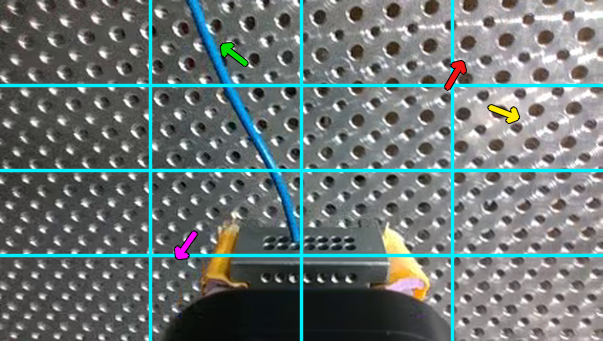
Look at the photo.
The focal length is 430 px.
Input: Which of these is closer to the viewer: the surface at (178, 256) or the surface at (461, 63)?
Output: surface at (461, 63)
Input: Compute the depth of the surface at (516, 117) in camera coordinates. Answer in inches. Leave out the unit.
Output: 9.7
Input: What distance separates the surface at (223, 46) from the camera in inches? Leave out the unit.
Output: 9.9
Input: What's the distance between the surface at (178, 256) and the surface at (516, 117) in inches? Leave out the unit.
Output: 9.5
